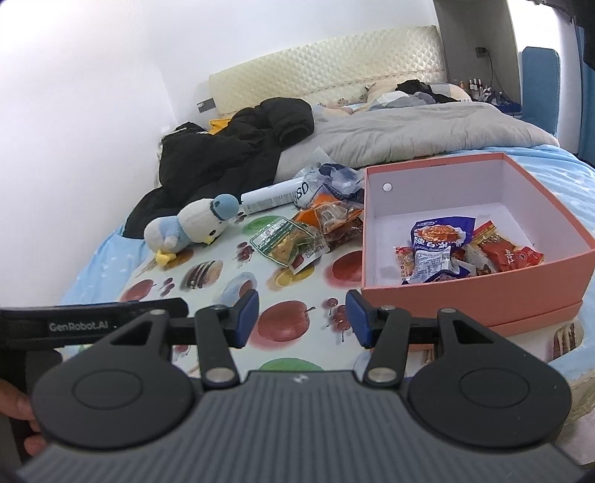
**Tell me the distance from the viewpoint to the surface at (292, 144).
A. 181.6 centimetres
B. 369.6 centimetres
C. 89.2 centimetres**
C

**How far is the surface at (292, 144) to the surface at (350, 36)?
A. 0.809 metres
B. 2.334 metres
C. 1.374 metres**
C

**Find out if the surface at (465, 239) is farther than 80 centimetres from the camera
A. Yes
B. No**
B

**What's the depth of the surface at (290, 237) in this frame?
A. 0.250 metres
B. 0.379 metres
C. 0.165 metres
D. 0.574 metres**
D

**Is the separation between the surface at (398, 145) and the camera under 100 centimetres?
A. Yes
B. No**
A

